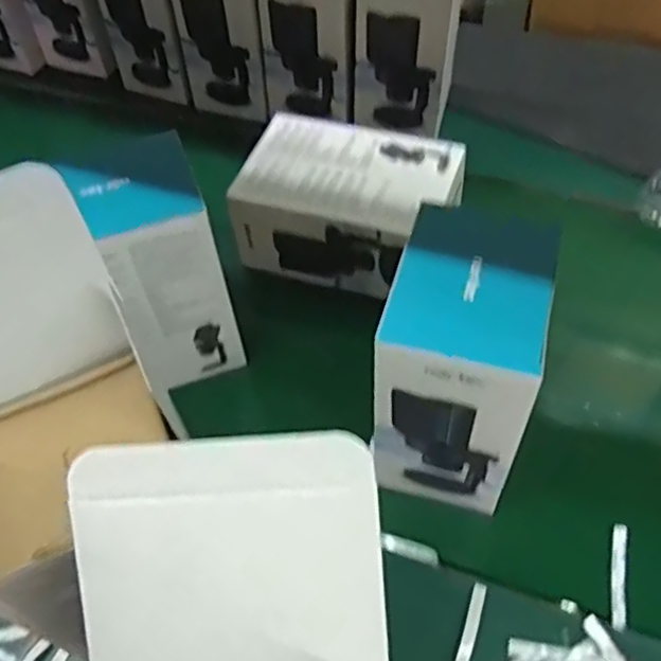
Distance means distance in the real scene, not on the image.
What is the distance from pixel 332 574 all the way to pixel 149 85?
34.93 inches

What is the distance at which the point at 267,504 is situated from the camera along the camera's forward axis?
0.33m

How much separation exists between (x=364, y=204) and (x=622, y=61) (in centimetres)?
71.9

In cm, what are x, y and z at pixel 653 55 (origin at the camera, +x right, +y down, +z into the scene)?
(53.9, -46.0, 115.4)

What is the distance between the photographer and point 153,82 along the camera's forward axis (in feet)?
3.37

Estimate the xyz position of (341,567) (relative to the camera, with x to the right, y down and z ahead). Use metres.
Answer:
(0.005, 0.115, 0.334)

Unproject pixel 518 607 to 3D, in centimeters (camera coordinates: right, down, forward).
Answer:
(15.9, 23.5, 58.5)

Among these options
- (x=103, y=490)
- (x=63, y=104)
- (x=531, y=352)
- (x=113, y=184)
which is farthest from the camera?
(x=63, y=104)

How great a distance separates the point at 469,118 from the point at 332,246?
62.4 centimetres

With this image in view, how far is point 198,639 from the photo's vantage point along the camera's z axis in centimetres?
34.2

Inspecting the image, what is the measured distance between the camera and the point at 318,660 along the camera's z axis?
34.0 centimetres

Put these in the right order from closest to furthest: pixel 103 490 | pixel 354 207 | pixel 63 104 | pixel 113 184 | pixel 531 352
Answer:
pixel 103 490, pixel 531 352, pixel 113 184, pixel 354 207, pixel 63 104

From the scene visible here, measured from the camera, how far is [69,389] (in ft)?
1.53

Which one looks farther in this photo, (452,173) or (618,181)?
(618,181)

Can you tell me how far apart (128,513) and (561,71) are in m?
1.14

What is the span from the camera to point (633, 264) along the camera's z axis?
154.1 cm

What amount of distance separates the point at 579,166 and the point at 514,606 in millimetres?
924

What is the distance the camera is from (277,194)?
750 mm

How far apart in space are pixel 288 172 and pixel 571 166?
72.5 centimetres

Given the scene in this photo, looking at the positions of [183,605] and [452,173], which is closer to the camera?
[183,605]

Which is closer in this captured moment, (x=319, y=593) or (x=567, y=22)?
(x=319, y=593)

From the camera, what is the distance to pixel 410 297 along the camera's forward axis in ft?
1.65

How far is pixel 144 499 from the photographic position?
1.081 ft
